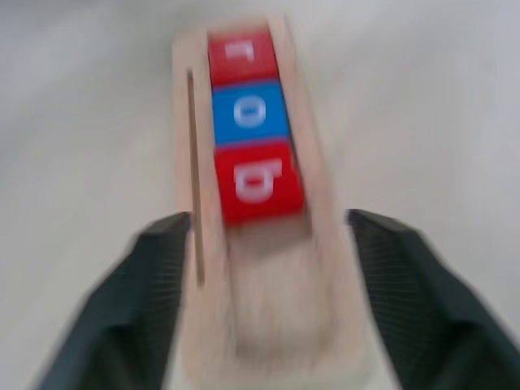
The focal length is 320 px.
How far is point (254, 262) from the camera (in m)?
0.118
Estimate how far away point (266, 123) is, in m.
0.135
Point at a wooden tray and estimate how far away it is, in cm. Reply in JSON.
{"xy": [275, 316], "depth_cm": 11.0}
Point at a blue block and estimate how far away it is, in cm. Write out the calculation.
Position in the image: (240, 103)
Endpoints: (214, 117), (284, 109)
Size in the image = sqrt((284 - 214)^2 + (117 - 109)^2) = 70 px
Actual size ≈ 3.1 cm
Depth = focal length * actual size / size in the image = 320 * 3.1 / 70 = 14.2 cm
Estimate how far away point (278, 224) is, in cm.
12.1
